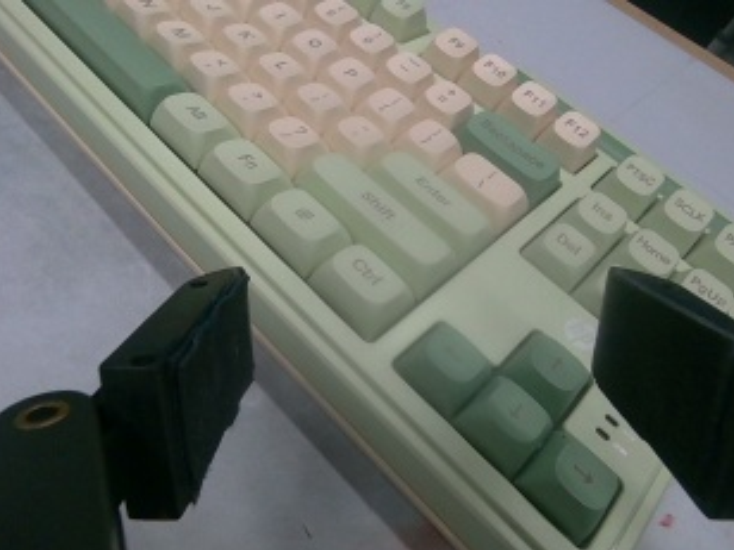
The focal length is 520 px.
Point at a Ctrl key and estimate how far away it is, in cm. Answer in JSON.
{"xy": [353, 279], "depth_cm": 12.8}
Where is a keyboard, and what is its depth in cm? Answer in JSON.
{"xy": [346, 158], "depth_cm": 15.7}
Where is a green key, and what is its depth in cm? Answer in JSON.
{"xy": [139, 77], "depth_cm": 15.2}
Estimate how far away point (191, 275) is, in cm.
15.0
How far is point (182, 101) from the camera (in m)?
0.150
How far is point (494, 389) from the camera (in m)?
0.119
